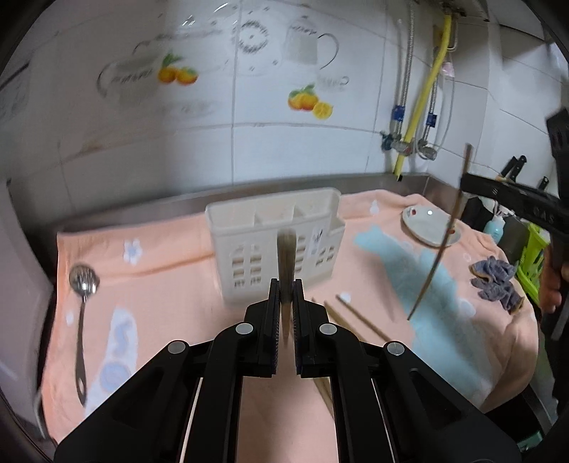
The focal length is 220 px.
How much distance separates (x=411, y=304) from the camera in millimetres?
327

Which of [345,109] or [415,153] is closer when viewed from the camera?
[345,109]

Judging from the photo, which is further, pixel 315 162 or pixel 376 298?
pixel 315 162

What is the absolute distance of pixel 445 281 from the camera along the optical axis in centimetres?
37.1

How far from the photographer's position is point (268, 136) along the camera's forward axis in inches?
14.65

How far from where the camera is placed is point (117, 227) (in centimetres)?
29.9

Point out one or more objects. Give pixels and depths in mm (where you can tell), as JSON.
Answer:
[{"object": "ladle", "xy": [82, 285]}, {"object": "white caddy", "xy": [249, 228], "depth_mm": 232}, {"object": "peach towel", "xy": [185, 270], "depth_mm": 351}]

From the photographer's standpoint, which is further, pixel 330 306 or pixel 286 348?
pixel 330 306

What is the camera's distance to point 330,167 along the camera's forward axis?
18.50 inches

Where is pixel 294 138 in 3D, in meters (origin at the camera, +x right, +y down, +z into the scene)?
(0.016, -0.176, 0.395)

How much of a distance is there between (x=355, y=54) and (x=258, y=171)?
0.326 m

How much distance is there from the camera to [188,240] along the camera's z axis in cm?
35.9

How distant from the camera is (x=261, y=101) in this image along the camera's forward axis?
1.077 feet

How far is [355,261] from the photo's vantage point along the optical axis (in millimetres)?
416

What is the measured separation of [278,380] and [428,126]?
0.671 meters

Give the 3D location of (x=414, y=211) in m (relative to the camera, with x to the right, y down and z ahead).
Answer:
(0.376, -0.055, 0.570)

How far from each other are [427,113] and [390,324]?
21.72 inches

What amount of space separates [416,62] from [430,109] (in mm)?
142
